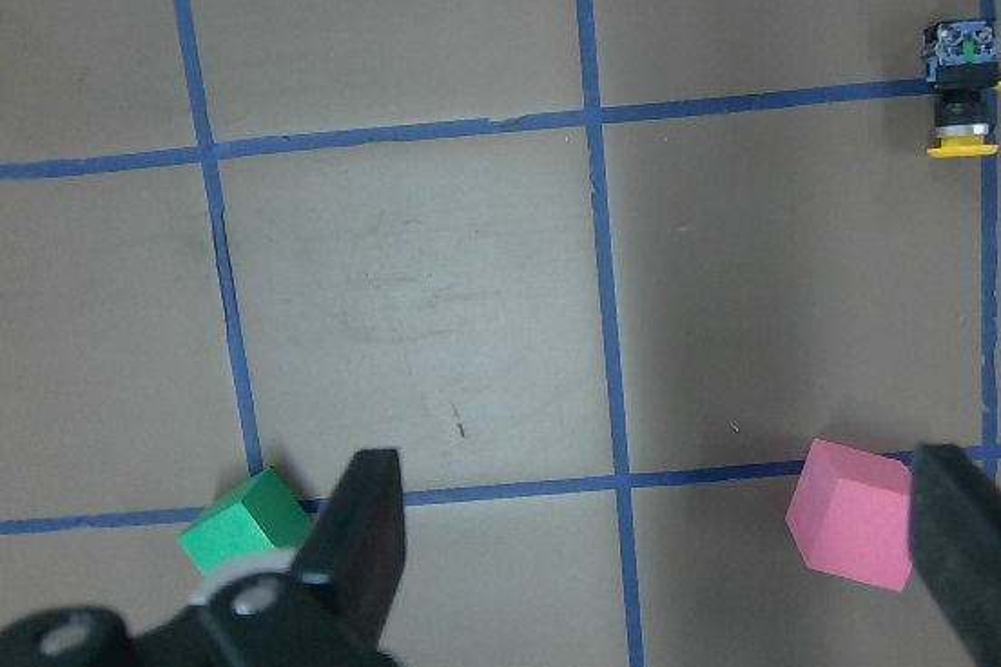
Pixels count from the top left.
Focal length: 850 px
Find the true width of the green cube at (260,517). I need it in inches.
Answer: Around 1.7 in across.
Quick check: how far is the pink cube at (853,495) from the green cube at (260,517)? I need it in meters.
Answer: Just about 0.355 m.
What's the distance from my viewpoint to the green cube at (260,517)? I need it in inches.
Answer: Close to 20.4 in.
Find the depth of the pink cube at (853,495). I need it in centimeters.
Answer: 48.8 cm or so.
